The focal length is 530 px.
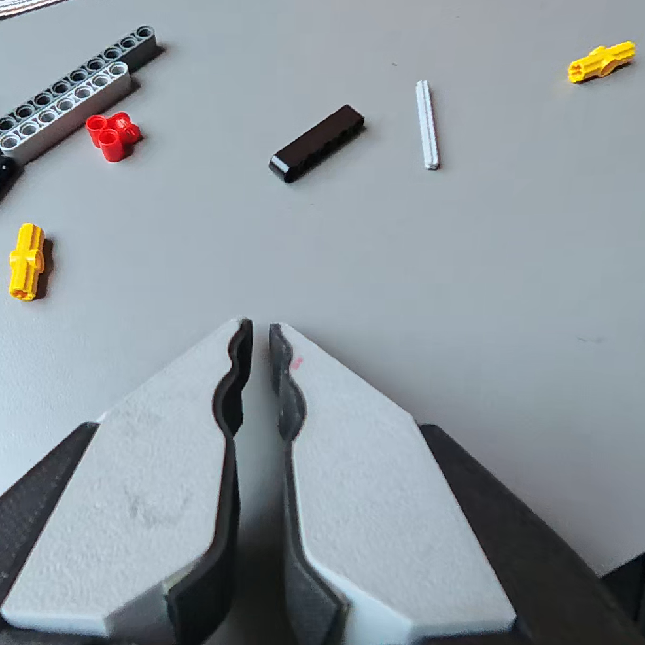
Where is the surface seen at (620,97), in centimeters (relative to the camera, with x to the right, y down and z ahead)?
(10.9, -8.1, 22.2)

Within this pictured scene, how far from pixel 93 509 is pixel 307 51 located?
0.657 ft

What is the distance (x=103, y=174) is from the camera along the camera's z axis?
0.183 m

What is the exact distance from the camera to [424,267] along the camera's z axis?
17.8 cm

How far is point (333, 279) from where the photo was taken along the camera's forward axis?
173 mm

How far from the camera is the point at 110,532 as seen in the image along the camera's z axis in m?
0.069

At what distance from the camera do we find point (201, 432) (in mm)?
90

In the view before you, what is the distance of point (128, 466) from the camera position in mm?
81

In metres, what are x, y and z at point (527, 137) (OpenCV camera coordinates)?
(0.072, -0.065, 0.209)

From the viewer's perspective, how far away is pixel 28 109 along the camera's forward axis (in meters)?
0.184

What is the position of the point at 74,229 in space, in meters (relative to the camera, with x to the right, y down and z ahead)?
(-0.084, -0.030, 0.171)

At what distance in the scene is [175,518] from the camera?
0.238 ft

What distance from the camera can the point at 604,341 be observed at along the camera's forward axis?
172mm
